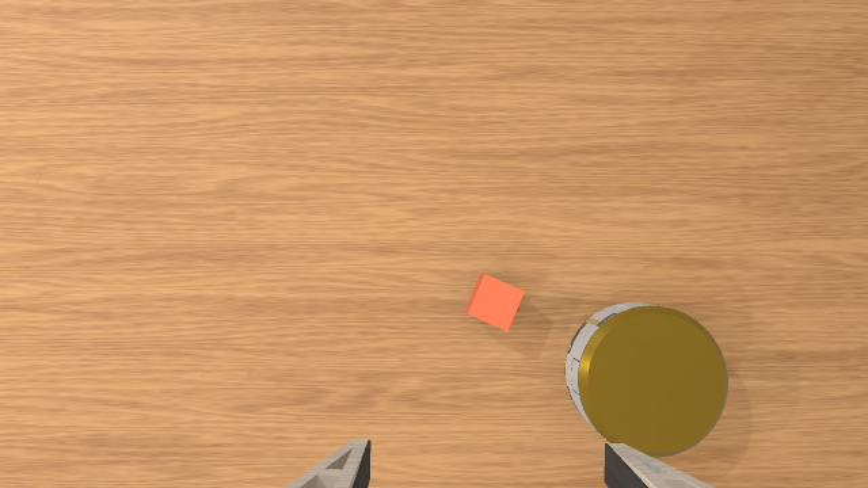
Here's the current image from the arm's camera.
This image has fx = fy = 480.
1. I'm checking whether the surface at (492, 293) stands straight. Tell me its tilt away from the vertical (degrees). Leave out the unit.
90
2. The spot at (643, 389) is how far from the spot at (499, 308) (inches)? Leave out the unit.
3.6
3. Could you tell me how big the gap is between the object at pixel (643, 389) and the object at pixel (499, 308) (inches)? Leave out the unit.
1.7
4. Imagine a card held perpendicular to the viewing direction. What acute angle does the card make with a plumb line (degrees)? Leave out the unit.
87
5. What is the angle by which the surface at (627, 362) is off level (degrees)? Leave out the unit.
0
